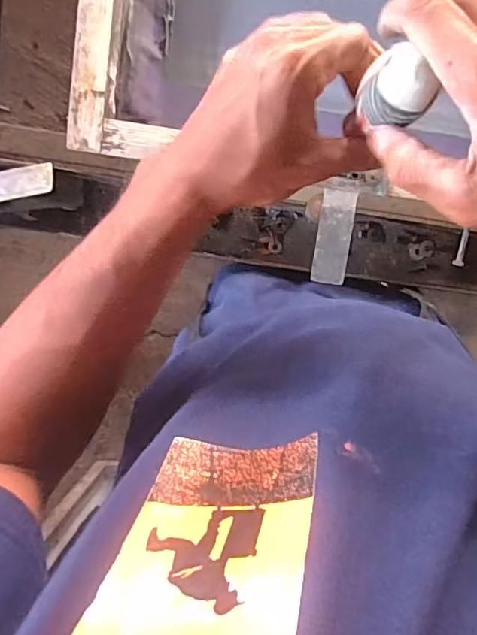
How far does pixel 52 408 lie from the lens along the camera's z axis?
1.019 ft

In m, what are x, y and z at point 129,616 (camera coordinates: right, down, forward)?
(-0.037, 0.105, 0.203)

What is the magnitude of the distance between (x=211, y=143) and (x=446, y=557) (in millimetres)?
216

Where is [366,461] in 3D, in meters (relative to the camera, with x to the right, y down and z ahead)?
(0.063, 0.068, 0.249)

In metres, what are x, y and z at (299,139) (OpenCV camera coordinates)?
(0.031, -0.092, 0.251)

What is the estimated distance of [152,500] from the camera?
252mm

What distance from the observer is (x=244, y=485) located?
0.836ft

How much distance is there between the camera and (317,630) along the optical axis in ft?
0.580

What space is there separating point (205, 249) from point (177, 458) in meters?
0.285

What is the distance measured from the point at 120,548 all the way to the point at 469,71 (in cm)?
23.7

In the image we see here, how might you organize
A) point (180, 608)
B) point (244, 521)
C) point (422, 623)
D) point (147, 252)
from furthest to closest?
point (147, 252)
point (244, 521)
point (180, 608)
point (422, 623)

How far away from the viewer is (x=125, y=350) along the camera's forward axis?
0.329 meters

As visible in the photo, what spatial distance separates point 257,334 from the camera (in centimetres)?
37.5

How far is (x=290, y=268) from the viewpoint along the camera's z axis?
51.8 centimetres

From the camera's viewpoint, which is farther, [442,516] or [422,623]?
[442,516]

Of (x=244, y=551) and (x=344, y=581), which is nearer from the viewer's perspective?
(x=344, y=581)

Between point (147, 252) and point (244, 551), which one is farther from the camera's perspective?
point (147, 252)

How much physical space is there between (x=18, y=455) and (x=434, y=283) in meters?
0.400

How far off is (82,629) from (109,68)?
418 mm

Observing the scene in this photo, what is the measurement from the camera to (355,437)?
260 millimetres

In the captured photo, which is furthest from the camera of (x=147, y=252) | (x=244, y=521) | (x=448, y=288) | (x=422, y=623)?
(x=448, y=288)

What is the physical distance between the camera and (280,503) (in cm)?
23.7

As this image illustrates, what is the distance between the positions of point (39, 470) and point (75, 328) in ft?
0.285
